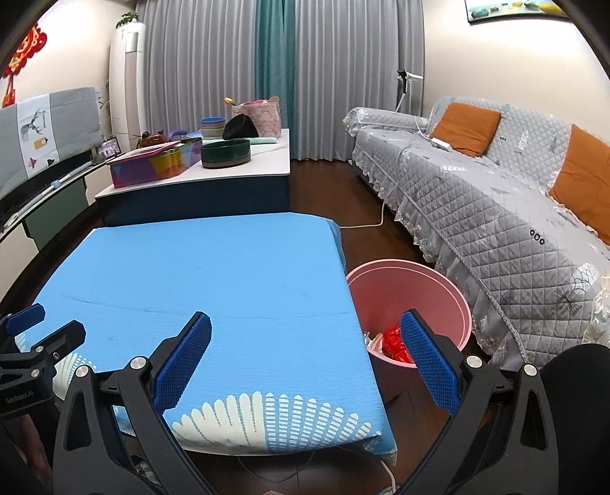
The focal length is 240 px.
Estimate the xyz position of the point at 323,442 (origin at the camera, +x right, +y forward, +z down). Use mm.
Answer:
(18, 170, 187)

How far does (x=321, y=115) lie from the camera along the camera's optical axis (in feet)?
6.579

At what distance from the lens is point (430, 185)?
752 mm

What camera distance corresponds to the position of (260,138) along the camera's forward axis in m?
0.863

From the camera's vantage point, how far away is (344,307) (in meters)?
0.317

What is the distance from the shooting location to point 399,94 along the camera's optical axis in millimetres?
1858

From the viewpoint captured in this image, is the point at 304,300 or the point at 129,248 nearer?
the point at 304,300

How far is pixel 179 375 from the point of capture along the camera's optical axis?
0.072 m

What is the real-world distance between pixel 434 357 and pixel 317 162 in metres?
2.321

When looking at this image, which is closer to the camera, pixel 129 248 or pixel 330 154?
pixel 129 248

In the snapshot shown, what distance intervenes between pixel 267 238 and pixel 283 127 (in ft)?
6.354

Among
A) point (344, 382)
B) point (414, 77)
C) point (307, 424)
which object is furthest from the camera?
point (414, 77)

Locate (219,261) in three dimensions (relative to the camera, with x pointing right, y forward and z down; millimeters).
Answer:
(-152, 398, 20)

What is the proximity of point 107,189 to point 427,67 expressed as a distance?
274.0cm

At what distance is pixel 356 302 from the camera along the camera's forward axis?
0.465m

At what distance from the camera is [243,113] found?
0.888 m

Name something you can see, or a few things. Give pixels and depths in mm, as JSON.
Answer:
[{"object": "pink bin", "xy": [408, 289], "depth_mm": 465}, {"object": "grey quilted sofa", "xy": [496, 198], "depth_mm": 458}, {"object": "blue cloth", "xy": [214, 274], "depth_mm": 367}]

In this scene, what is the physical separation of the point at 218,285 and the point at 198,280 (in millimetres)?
39
